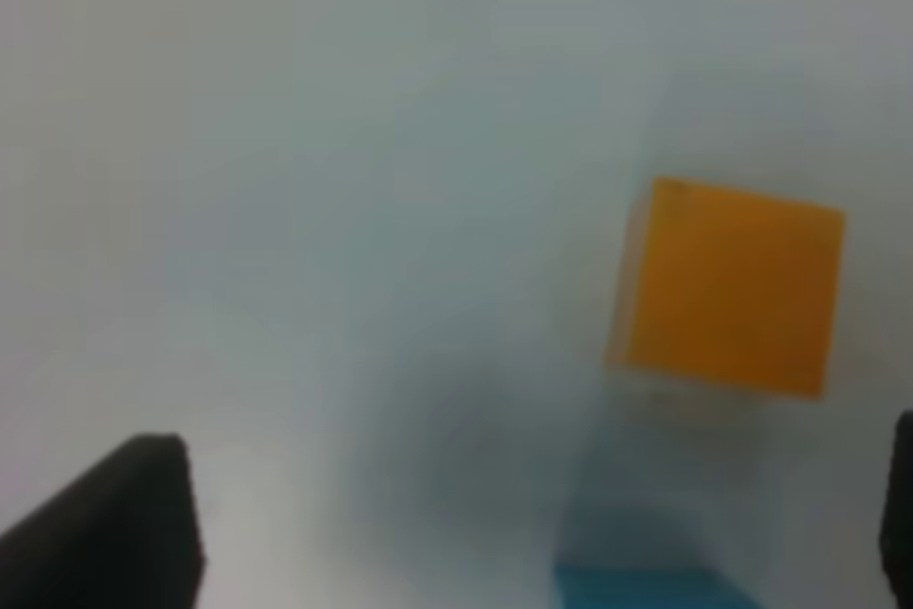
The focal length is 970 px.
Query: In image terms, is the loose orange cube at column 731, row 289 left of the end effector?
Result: No
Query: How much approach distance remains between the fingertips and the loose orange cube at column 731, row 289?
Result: 0.077 m
